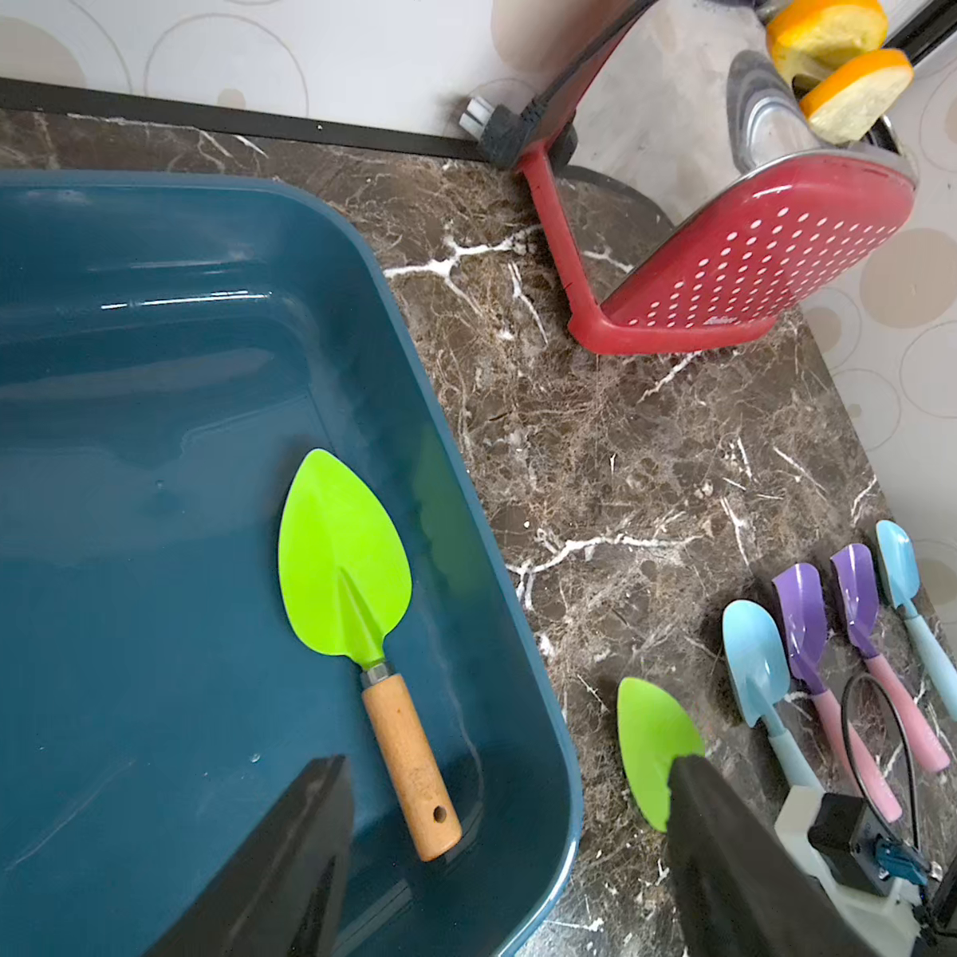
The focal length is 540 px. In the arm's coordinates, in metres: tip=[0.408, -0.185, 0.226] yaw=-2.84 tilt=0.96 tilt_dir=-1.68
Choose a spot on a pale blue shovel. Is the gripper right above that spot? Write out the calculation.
Pale blue shovel: at (750, 636)
Spot straight below the gripper: (298, 732)
Error right in the picture ≈ 0.340 m
Error up in the picture ≈ 0.062 m
Picture right, in the arm's axes = (cos(yaw), sin(yaw)) = (cos(-2.84), sin(-2.84)) = (-0.955, -0.297)
Picture up, in the arm's axes = (-sin(yaw), cos(yaw)) = (0.297, -0.955)
Move = error right * picture right + error up * picture up = 0.340 * (-0.955, -0.297) + 0.062 * (0.297, -0.955) = (-0.306, -0.160) m
Target = tip + move = (0.408, -0.185) + (-0.306, -0.160) = (0.102, -0.345) m
Length of the move = sqrt((-0.306)^2 + (-0.160)^2) = 0.345 m
Lined up (within 0.02 m)? 0.345 >= 0.02, so no
